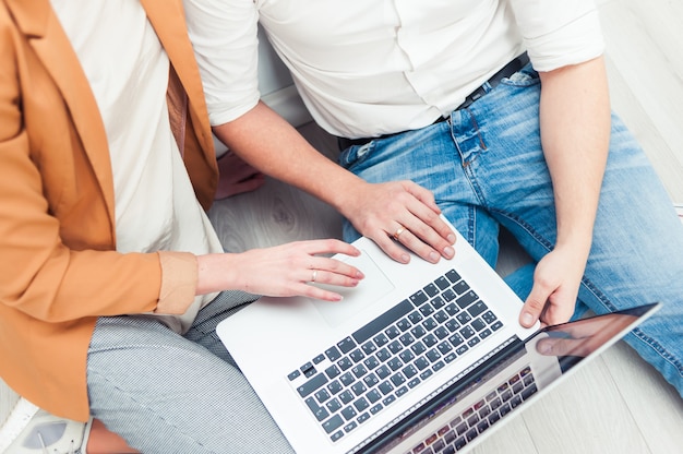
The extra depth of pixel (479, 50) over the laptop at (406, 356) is 0.20 m.
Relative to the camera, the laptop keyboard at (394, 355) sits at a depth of 1.31 m.
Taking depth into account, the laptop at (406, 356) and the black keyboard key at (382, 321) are 0.06 m apart.
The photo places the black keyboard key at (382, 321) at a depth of 1.33 m.
